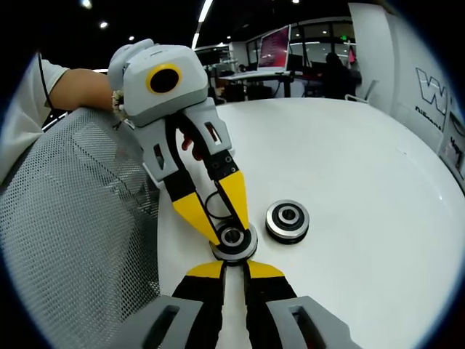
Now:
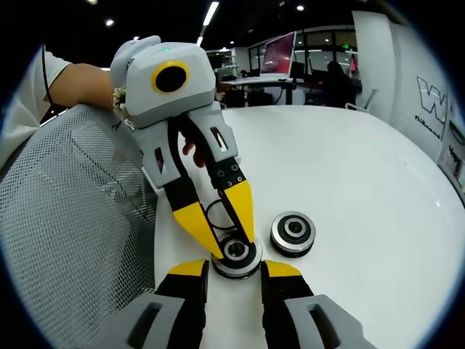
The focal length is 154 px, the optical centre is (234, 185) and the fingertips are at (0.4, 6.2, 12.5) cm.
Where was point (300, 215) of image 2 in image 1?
[294, 203]
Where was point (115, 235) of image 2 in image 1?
[120, 228]
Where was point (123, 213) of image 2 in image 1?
[127, 208]
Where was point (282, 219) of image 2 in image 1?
[276, 207]
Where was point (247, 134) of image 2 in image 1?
[244, 127]
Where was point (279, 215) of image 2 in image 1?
[273, 203]
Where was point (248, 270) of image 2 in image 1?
[243, 255]
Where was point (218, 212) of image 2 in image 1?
[216, 203]
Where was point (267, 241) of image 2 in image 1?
[262, 228]
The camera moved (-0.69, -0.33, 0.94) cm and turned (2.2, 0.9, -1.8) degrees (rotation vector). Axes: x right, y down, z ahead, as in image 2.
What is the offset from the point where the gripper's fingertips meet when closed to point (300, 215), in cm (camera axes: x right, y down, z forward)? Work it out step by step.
Match in image 1: (294, 203)
Lens distortion: too large to triangulate
Depth ≈ 13.4 cm
Right of the camera ≈ 6.2 cm
Down from the camera ≈ 2.9 cm
Offset = (right, down, depth) - fingertips = (6.2, 2.9, 13.4) - (0.4, 6.2, 12.5) = (5.8, -3.3, 0.9) cm
Would closing now pinch that exact spot? no
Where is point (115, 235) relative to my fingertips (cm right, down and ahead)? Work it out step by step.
Match in image 1: (120, 228)
Lens distortion: too large to triangulate
Depth ≈ 13.4 cm
Right of the camera ≈ -14.1 cm
Down from the camera ≈ 5.9 cm
Offset = (right, down, depth) - fingertips = (-14.1, 5.9, 13.4) - (0.4, 6.2, 12.5) = (-14.5, -0.3, 0.9) cm
Would closing now pinch that exact spot? no
